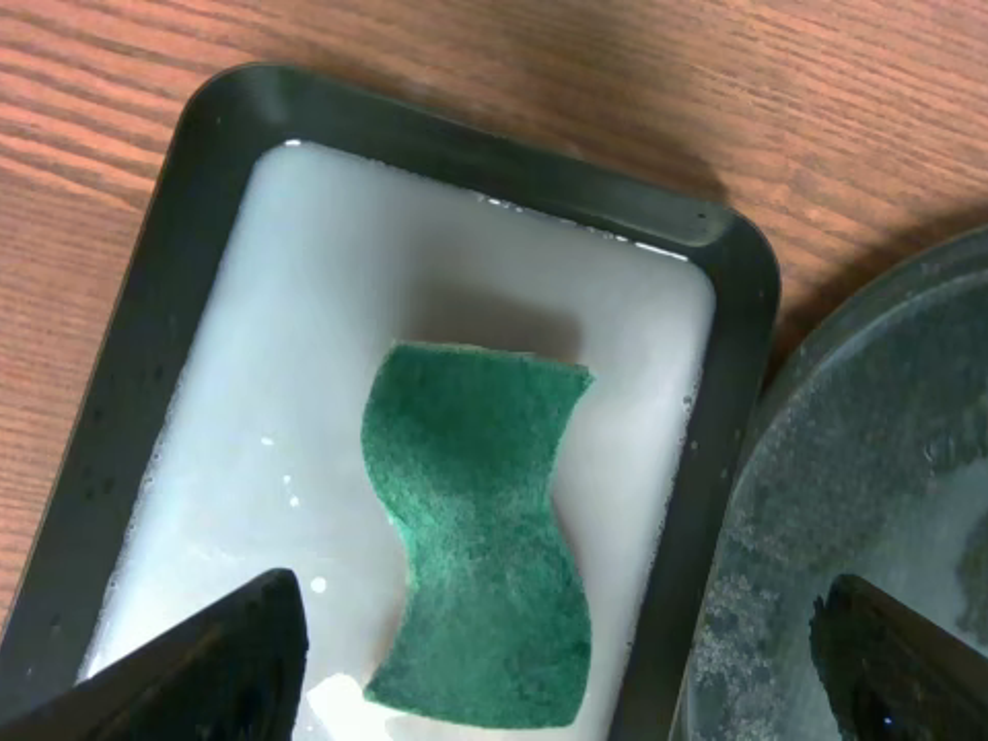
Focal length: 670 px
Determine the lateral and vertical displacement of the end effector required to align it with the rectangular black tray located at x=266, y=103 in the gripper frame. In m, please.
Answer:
0.093 m to the left / 0.056 m up.
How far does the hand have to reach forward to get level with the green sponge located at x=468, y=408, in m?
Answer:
0.107 m.
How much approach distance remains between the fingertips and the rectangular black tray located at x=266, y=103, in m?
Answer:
0.153 m.
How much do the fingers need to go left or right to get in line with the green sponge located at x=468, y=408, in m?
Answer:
0.028 m to the left.
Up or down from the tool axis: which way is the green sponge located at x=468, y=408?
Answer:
Down.
